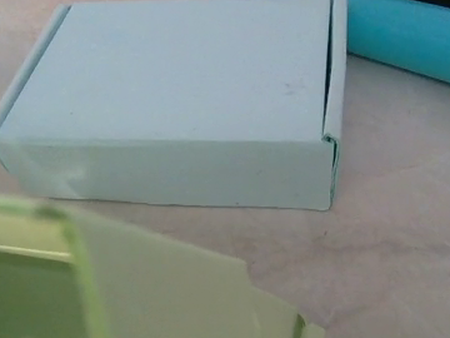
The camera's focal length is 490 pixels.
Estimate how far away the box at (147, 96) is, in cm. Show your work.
True span ≈ 15.2 cm
Edge pixels: (7, 91), (341, 103)
Span in the image = √((341 - 7)² + (103 - 91)²) = 334 px
Distance = focal length × true span / span in the image = 490 × 15.2 / 334 = 22.3 cm
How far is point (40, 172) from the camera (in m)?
0.224
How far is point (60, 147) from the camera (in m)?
0.208
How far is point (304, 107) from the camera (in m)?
0.198
